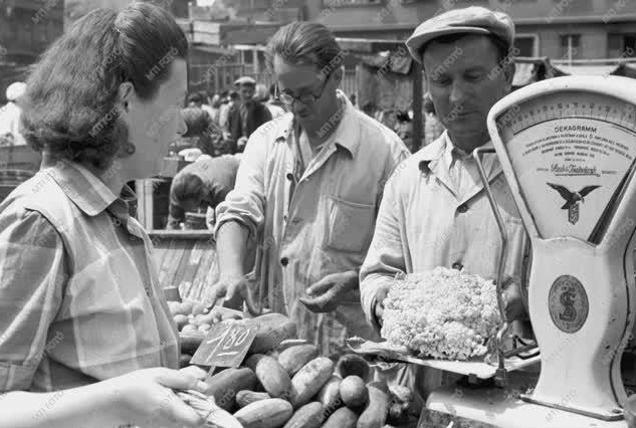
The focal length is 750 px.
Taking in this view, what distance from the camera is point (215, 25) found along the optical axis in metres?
10.7

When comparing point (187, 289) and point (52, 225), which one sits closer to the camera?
point (52, 225)

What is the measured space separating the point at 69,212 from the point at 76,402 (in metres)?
0.38

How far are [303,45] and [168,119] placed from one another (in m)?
1.49

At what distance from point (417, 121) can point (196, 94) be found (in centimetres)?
406

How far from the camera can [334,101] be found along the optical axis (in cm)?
326

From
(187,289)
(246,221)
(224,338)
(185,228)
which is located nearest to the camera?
(224,338)

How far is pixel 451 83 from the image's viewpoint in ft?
7.38

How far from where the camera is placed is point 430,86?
7.61 feet

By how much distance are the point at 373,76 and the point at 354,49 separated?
4.54ft

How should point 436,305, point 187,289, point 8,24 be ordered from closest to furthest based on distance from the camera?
point 436,305
point 187,289
point 8,24

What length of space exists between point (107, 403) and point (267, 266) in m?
2.00

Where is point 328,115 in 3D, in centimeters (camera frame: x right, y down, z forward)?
(4, -43, 325)

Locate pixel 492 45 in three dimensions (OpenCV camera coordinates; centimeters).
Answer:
(53, -51, 224)

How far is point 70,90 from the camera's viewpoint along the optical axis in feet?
5.14

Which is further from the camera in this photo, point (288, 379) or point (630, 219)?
point (288, 379)

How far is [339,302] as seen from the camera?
118 inches

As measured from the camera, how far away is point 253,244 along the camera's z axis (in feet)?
11.1

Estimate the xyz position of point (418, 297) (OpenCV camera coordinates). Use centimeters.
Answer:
(24, 20, 180)

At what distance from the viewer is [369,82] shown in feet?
40.2

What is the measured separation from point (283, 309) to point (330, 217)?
1.62ft

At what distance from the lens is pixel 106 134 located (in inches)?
62.8
